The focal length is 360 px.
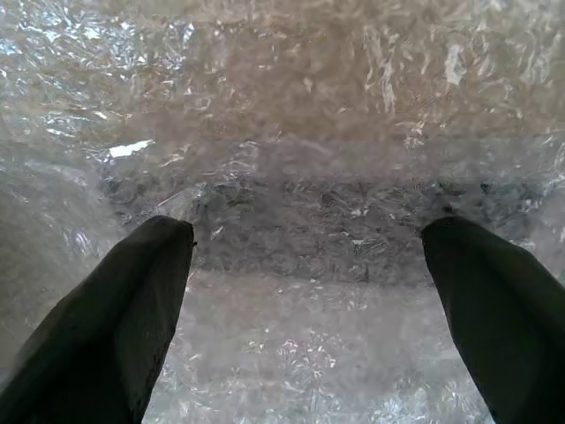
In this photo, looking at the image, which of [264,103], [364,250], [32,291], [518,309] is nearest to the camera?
[518,309]

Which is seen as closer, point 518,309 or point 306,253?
point 518,309

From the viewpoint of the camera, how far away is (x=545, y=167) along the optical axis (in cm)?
8.8

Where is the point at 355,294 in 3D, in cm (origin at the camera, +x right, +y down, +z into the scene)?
(2.4, 2.8, 11.7)

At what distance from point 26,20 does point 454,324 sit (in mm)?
119

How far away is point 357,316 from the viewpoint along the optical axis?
4.84 inches

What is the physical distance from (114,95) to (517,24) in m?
0.088

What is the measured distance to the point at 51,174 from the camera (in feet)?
0.325

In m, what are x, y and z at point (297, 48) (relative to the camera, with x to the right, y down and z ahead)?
(0.003, -0.034, 0.076)

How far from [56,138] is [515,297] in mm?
109

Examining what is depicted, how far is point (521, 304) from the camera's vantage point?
6.2cm

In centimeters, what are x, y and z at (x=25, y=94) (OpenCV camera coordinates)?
(-6.3, -2.8, 8.7)

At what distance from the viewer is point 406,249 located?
10.6 centimetres

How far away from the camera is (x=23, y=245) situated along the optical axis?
11.7cm

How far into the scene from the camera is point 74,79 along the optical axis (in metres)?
0.084

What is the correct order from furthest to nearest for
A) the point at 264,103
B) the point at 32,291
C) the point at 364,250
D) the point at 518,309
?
the point at 32,291 → the point at 364,250 → the point at 264,103 → the point at 518,309

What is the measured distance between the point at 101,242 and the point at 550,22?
0.415 feet

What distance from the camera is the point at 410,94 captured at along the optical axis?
79mm

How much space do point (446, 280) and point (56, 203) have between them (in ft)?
0.362

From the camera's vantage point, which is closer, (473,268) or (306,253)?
(473,268)

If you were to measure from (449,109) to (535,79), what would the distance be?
0.057 feet

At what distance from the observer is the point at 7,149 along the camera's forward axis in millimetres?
96
